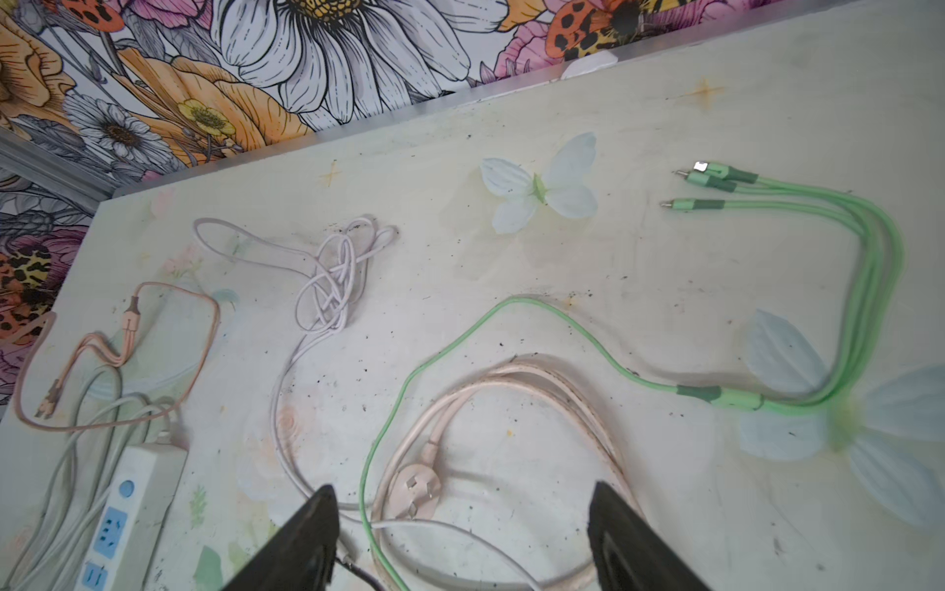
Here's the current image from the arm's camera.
Laterally, the pink three-pin plug at pixel 416,489 lies away from the gripper tips by 1.2 in left.
In the pointing direction, the distance still to close between the jaws and the pink three-pin plug at pixel 416,489 is 3.5 in.
